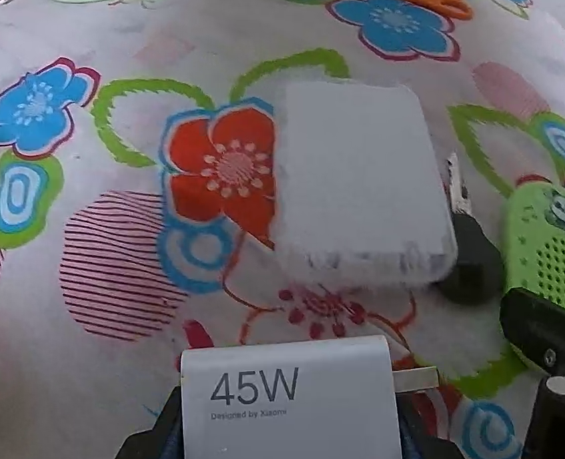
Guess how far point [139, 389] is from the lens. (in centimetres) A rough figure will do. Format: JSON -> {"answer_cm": 12}
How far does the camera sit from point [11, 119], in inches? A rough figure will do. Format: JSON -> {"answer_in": 7}
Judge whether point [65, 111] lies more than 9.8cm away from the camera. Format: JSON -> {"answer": true}
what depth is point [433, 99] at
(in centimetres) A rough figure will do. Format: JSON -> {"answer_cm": 20}
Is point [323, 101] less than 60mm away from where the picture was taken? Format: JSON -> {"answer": false}
